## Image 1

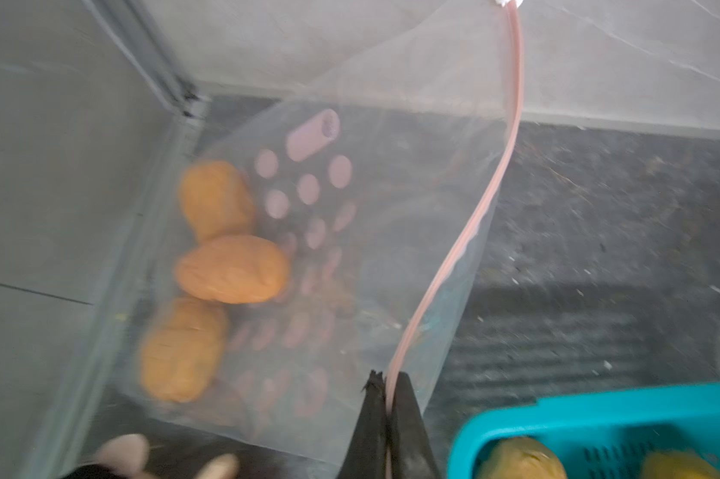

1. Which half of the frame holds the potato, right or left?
left
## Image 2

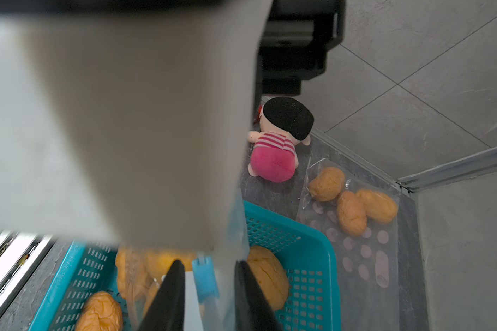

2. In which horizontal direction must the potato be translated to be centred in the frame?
left
